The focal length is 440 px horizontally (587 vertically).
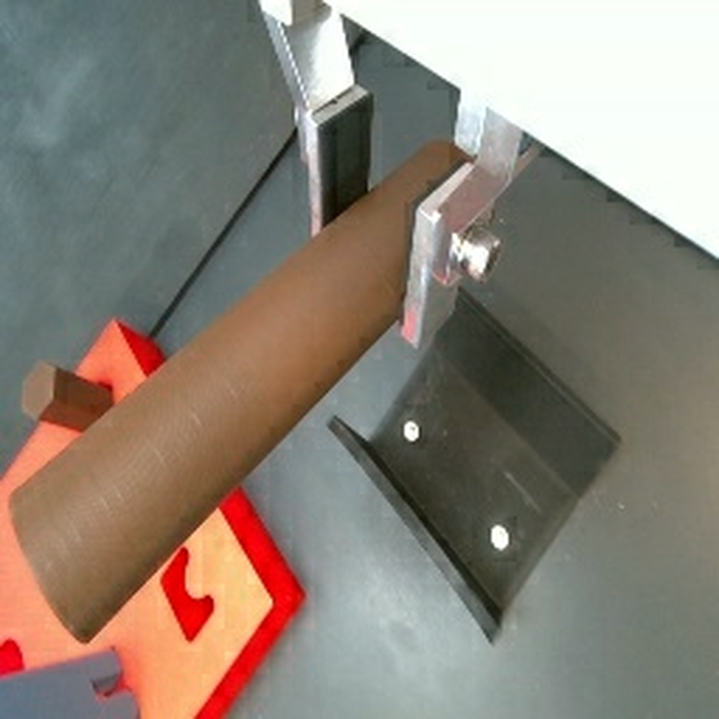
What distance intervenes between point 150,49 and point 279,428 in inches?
13.67

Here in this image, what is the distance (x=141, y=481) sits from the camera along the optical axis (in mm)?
102

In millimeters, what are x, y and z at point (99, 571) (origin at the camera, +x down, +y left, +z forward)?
(35, 56, 97)

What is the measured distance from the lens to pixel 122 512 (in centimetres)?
9.9

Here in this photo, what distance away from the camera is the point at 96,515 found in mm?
97

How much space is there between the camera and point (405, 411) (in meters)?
0.312

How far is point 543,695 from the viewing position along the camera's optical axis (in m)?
0.254

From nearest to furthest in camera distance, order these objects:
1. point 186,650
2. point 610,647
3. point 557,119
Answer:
point 557,119 → point 610,647 → point 186,650

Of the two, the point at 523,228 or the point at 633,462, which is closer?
the point at 633,462

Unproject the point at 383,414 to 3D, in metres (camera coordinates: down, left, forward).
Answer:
(0.028, -0.024, 0.324)

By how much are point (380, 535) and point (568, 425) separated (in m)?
0.133

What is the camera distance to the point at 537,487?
273mm

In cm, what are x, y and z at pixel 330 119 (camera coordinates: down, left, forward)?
(-5.4, 0.6, 13.0)

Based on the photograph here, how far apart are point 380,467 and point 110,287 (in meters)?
0.279

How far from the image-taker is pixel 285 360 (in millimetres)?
120

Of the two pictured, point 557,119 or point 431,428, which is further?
point 431,428

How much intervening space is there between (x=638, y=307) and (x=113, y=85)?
0.415 metres

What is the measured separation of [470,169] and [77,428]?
0.325 m

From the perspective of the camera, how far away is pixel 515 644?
0.866 feet

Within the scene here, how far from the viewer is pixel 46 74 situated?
0.343m

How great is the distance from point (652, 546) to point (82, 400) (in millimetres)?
383

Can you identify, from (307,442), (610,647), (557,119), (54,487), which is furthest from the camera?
(307,442)

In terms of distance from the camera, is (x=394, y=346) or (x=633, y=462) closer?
(x=633, y=462)
